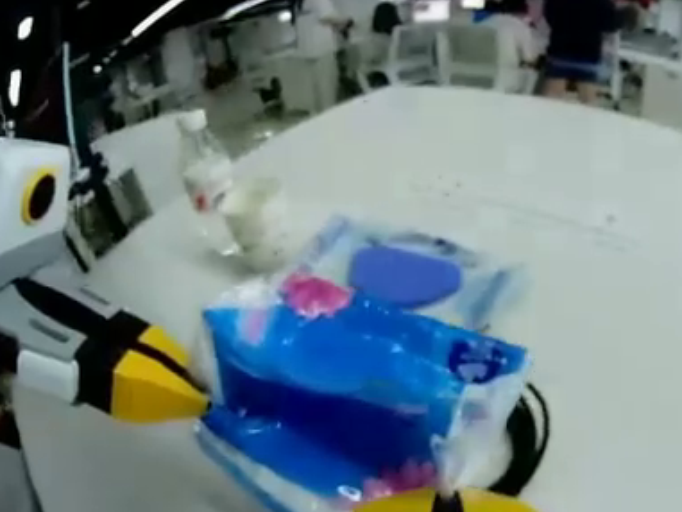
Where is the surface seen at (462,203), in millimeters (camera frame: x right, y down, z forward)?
(143, -66, 438)

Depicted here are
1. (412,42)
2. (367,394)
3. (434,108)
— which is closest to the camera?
(367,394)

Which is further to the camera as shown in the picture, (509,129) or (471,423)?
(509,129)

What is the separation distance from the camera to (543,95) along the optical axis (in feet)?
7.157

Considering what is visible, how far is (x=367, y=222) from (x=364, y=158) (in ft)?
0.686

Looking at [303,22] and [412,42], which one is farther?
[303,22]

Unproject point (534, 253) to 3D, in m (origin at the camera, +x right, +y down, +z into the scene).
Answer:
(0.187, -0.007, 0.339)

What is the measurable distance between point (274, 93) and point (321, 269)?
4376 mm

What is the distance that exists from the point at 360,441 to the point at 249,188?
34.2cm

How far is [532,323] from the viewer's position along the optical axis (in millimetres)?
272

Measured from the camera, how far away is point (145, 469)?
24.5 centimetres

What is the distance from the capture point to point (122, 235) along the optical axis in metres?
0.793

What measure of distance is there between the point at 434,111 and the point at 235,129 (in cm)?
389.3

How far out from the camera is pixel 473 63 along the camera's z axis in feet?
7.444

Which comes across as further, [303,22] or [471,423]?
[303,22]

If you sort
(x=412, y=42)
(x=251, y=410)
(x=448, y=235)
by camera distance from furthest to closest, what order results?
(x=412, y=42)
(x=448, y=235)
(x=251, y=410)

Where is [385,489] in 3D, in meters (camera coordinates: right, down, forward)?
(0.012, 0.078, 0.110)

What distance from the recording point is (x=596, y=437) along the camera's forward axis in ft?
0.592

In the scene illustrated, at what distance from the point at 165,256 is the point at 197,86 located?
5287mm

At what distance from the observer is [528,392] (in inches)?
8.80

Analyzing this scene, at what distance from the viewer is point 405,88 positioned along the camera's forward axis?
3.346 feet

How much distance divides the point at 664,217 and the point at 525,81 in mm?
2307

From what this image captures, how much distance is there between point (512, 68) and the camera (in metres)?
2.114
